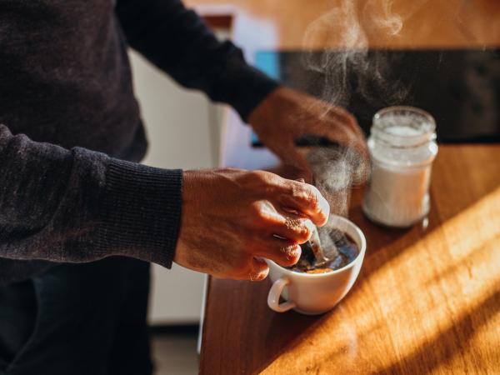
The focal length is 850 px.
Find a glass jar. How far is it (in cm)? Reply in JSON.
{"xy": [400, 166], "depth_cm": 81.6}
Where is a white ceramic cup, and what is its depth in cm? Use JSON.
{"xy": [316, 283], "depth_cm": 72.0}
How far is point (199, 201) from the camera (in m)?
0.69
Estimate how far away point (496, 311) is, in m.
0.75
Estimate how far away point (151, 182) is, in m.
0.69
